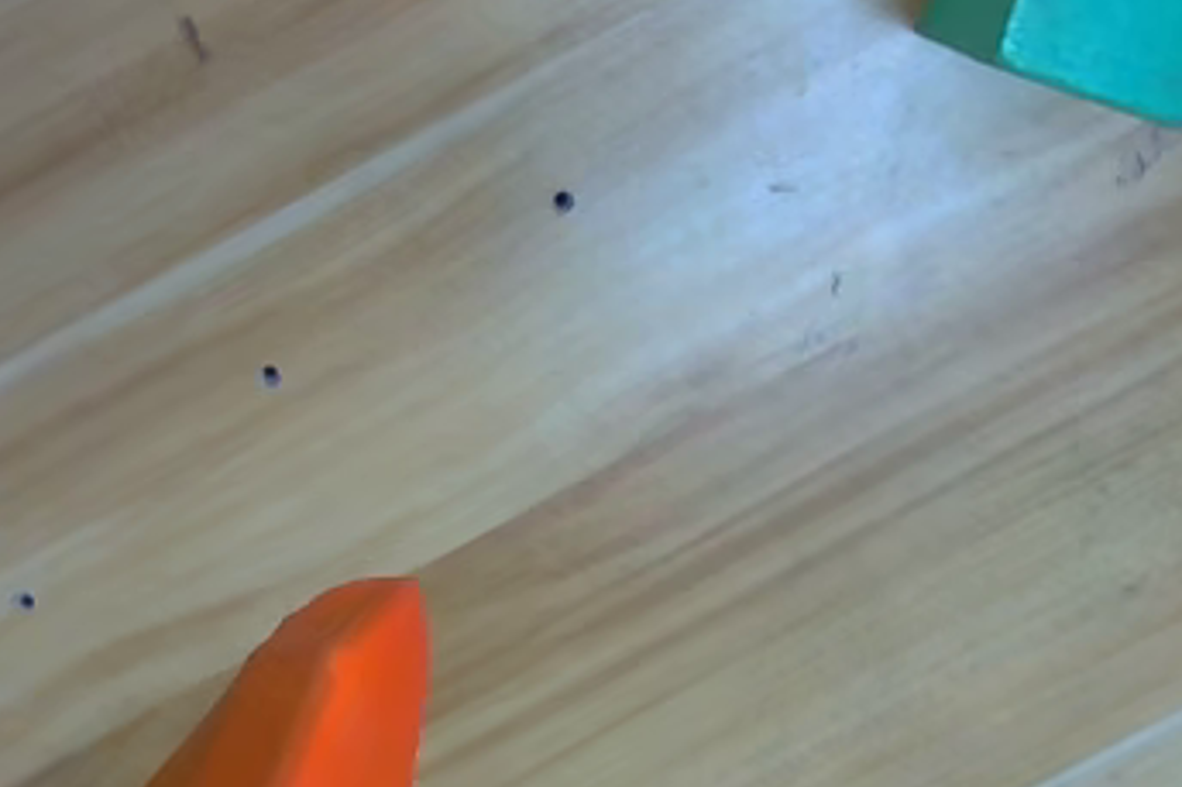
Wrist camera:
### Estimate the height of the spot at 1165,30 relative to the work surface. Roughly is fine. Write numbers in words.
forty-one millimetres

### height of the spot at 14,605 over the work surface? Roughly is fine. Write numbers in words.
zero millimetres

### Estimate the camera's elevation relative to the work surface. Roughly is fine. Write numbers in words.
two hundred sixty-five millimetres

